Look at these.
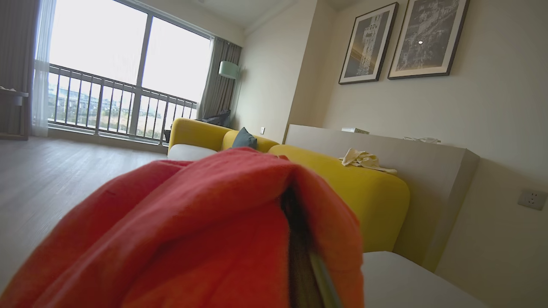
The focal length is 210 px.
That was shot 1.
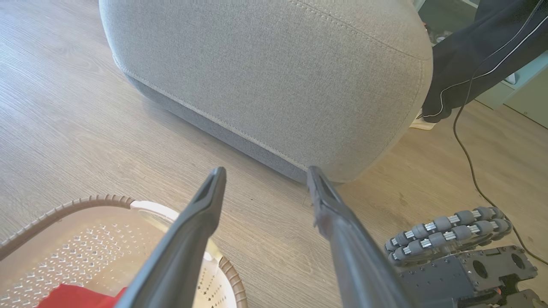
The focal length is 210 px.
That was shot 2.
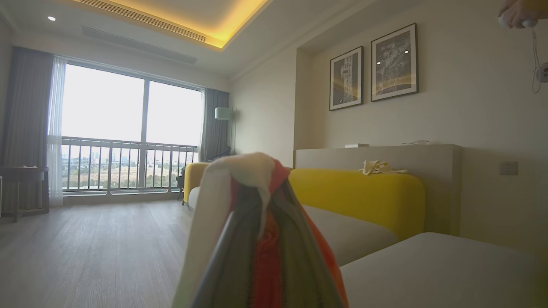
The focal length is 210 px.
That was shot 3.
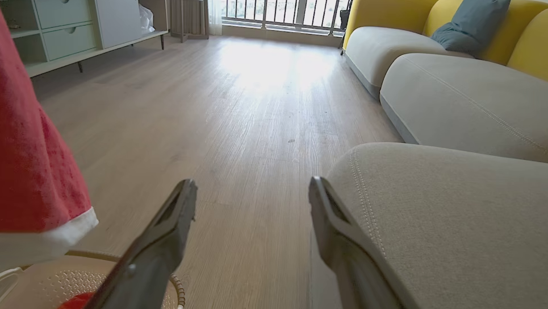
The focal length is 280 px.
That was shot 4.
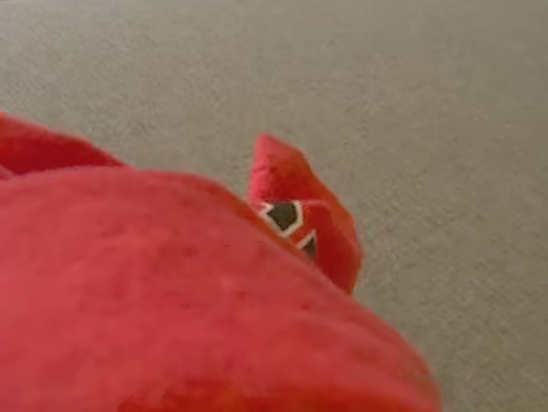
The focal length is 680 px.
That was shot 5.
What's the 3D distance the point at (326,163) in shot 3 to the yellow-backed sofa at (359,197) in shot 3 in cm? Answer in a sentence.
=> It comes to 62 centimetres.
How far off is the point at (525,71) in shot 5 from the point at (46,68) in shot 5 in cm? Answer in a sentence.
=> That's roughly 22 centimetres.
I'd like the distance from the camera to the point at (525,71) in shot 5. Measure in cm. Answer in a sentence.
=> The camera is 34 centimetres from the point at (525,71) in shot 5.
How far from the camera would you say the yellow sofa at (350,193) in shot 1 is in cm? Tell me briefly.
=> 96 centimetres, roughly.
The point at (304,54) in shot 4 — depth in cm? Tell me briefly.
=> 273 centimetres, roughly.
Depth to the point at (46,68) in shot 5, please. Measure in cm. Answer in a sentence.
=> It's about 27 centimetres away.
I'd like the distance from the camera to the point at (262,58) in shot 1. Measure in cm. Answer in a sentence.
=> It's 270 centimetres away.
